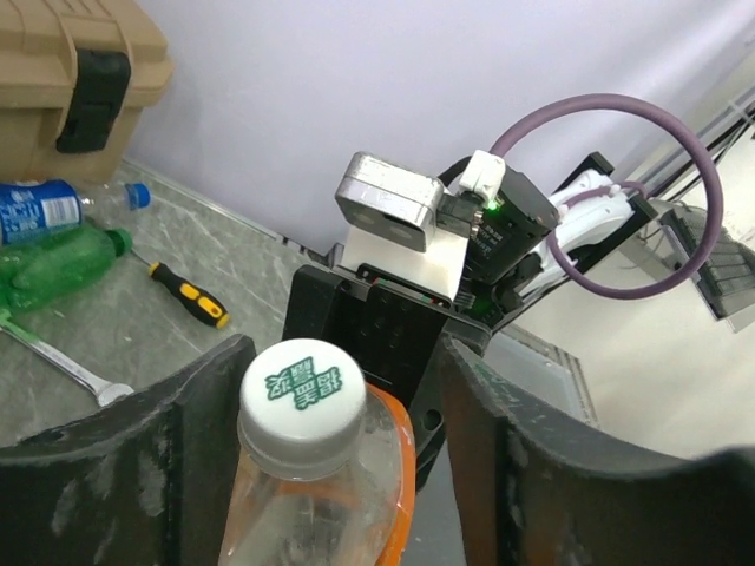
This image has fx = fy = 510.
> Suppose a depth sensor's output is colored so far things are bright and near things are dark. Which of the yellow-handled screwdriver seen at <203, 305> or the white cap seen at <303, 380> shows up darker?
the white cap
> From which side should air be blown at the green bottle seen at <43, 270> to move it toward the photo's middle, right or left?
left
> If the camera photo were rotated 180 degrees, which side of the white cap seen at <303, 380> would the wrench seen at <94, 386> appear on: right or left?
right
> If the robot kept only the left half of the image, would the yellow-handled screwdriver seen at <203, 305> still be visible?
yes
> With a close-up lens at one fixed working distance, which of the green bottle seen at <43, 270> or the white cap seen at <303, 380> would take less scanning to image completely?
the white cap
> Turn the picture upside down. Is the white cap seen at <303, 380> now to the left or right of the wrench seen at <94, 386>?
left
